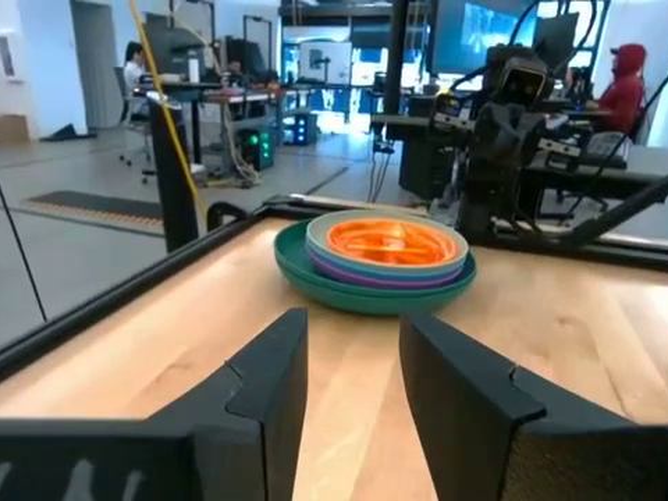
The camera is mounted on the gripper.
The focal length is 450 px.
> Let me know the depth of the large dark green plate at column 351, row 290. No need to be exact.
48 centimetres
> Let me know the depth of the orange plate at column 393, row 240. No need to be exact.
60 centimetres
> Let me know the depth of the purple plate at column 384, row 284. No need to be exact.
49 centimetres
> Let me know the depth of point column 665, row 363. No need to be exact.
44 centimetres
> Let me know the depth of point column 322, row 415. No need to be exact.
35 centimetres
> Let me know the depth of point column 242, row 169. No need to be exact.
487 centimetres
